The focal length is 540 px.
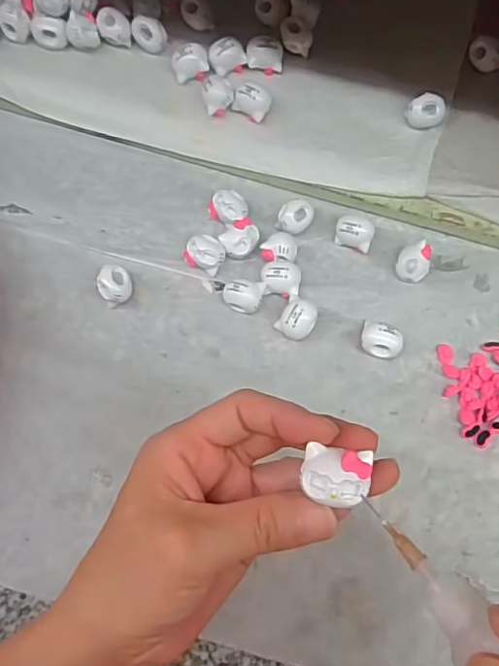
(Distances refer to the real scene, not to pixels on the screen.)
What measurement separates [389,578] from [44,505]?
203 millimetres

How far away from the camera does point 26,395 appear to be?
1.097 feet

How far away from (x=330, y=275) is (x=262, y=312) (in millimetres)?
54

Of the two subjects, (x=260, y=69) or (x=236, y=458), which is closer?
(x=236, y=458)

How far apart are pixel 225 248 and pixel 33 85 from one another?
0.636 ft

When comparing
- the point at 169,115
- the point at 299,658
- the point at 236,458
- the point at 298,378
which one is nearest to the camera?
the point at 236,458

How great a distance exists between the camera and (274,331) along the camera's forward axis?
1.158 feet

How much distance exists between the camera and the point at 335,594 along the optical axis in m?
0.296

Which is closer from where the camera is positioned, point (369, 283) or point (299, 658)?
point (299, 658)

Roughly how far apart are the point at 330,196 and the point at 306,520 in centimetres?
24.9

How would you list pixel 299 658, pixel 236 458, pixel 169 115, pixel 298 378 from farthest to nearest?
pixel 169 115 → pixel 298 378 → pixel 299 658 → pixel 236 458

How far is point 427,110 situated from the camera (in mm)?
370

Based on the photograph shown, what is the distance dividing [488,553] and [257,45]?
14.46 inches

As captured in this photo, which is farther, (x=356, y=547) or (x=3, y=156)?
(x=3, y=156)

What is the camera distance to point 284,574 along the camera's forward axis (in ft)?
0.983

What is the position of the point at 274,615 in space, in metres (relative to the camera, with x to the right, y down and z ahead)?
(0.014, 0.156, 0.294)

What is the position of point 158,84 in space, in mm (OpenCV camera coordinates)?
(-66, -180, 402)

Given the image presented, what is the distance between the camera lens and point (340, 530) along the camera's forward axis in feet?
1.008

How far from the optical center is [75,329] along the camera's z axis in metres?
0.354

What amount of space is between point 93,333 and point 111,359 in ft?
0.074

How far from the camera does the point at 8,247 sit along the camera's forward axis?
1.232 feet

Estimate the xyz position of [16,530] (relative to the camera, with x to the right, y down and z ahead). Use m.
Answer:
(-0.133, 0.114, 0.313)

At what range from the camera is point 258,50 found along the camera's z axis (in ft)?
1.284
